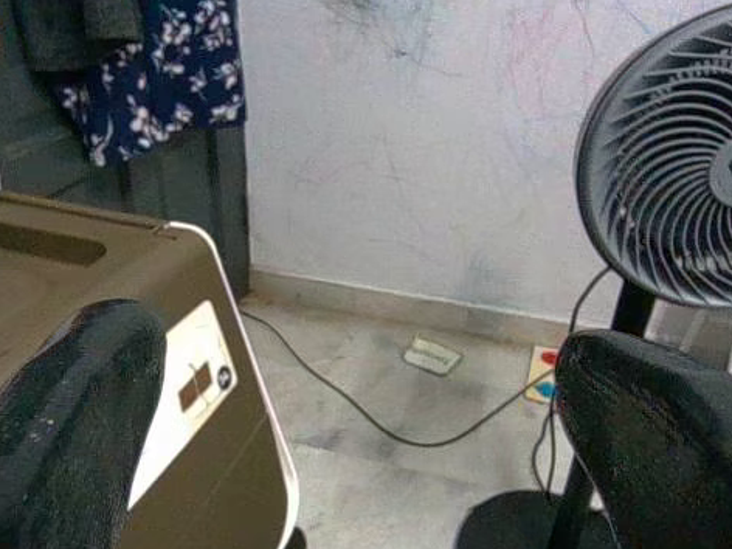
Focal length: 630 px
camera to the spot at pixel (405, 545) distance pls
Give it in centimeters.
Maybe 96.2 cm.
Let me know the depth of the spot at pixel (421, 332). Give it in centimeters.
Roughly 145.1 cm.
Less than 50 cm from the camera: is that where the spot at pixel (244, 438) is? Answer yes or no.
Yes.
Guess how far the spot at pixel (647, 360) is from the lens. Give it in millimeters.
Estimated at 83 mm.
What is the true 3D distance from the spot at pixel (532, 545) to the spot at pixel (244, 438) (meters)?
My estimate is 0.754 m.
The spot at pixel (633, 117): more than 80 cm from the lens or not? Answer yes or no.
No.
